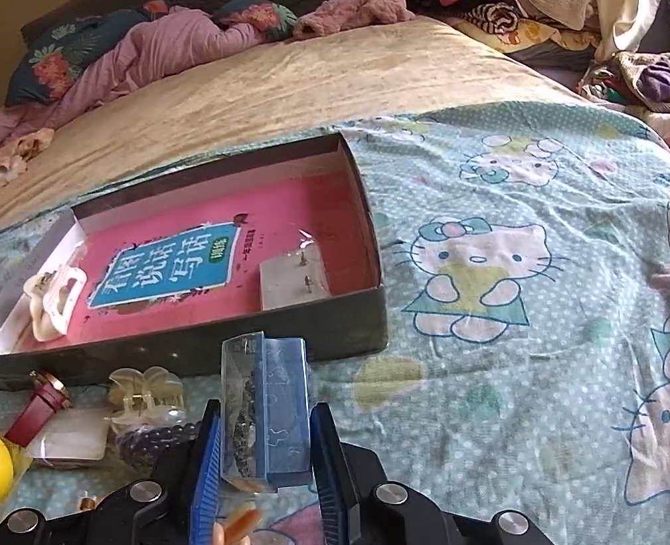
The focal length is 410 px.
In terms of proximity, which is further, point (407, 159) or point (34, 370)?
point (407, 159)

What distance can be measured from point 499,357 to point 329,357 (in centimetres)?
8.8

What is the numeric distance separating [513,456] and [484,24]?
1.554 meters

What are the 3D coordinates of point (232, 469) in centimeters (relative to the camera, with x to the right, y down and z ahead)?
(-2.6, 5.2, 9.6)

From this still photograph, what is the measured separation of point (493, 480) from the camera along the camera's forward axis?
0.141 metres

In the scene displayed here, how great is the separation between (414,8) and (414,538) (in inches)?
76.16

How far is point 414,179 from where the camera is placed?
0.340 meters

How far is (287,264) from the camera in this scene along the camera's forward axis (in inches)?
10.08

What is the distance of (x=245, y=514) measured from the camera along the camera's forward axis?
14.3cm

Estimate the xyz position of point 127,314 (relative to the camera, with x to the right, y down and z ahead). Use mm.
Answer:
(-147, 28, 261)

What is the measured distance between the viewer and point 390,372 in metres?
0.195

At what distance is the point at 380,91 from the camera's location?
599 millimetres

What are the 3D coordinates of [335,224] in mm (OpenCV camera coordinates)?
(1, -36, 302)

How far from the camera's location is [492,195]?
0.300 metres

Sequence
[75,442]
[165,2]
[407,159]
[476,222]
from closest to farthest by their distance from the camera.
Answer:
[75,442]
[476,222]
[407,159]
[165,2]

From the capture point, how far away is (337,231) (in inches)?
11.60

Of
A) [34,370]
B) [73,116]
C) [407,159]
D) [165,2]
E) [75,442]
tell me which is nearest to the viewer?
[75,442]

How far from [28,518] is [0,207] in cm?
87.1

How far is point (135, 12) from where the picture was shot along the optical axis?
136.5cm

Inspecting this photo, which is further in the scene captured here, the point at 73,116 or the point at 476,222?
the point at 73,116

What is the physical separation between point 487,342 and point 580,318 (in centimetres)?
6.2

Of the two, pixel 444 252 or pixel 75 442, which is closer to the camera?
pixel 75 442

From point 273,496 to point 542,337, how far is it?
154mm
